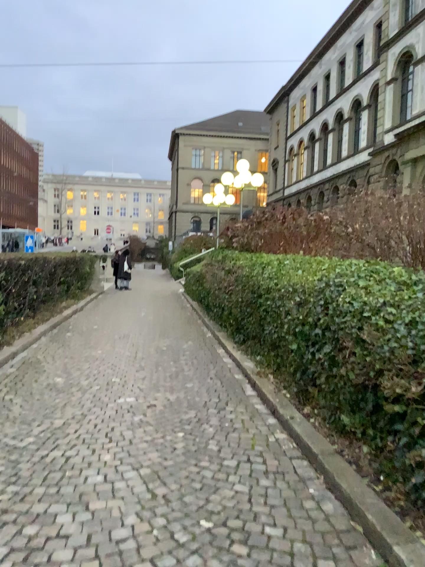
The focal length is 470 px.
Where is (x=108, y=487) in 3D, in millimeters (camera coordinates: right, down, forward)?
(-623, 1267, 2828)

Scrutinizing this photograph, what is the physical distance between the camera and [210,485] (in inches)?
113

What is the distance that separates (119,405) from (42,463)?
4.00 feet

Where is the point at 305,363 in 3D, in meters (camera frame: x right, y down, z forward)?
(0.86, 0.79, 4.30)

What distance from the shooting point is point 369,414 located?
3.11 metres

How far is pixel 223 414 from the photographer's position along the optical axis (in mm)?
4141

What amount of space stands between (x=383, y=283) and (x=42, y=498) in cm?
286

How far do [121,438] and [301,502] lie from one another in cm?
148

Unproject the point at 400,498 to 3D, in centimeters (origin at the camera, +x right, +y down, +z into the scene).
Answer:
(104, 121, 257)

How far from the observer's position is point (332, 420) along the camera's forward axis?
3.56 meters

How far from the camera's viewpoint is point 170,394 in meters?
4.66

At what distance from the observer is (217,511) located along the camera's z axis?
2.59 m

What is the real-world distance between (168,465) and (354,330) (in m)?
1.65

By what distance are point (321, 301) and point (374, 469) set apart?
179cm

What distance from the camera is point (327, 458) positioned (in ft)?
10.4

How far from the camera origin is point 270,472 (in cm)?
307

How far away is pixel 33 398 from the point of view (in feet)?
15.0
